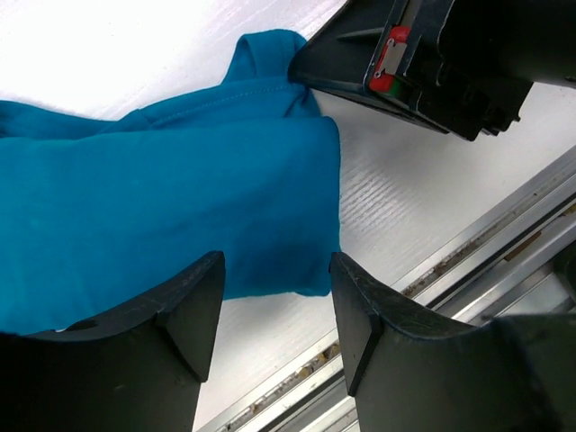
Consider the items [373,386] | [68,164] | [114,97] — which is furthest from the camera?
[114,97]

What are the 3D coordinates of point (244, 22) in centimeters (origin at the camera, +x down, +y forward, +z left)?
(-10.6, 18.7, 2.5)

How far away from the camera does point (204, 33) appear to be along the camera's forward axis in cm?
18.6

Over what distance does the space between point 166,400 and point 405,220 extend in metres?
0.162

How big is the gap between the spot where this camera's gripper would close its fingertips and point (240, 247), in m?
0.031

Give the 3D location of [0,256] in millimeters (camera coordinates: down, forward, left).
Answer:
(16, 162, 135)

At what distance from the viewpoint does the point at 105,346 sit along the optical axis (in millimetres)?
59

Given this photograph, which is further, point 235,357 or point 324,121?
point 235,357

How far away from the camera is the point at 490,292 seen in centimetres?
21.8

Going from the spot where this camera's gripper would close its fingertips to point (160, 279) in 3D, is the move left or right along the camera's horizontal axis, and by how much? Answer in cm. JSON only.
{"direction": "left", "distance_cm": 5.7}

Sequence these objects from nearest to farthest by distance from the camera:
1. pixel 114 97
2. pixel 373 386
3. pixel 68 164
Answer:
pixel 373 386 < pixel 68 164 < pixel 114 97

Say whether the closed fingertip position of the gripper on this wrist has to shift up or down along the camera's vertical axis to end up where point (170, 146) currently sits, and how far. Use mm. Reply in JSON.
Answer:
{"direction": "up", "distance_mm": 51}

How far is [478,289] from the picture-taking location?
0.220 m

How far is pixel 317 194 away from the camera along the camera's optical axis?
0.174m

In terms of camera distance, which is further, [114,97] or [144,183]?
[114,97]

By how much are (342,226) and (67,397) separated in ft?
0.546

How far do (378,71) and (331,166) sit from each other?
0.065m

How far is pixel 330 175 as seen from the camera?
173 millimetres

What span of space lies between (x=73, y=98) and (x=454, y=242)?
0.231 metres

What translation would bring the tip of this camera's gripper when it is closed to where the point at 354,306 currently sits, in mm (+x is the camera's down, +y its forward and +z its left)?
(10, -41, -25)

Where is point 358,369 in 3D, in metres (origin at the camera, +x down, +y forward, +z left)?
(0.043, 0.102, -0.020)

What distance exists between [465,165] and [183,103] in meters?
0.163

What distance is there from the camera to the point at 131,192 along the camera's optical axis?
0.162m

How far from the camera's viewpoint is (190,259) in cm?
17.1

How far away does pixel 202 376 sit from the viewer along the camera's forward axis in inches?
4.76

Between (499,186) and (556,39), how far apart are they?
130mm
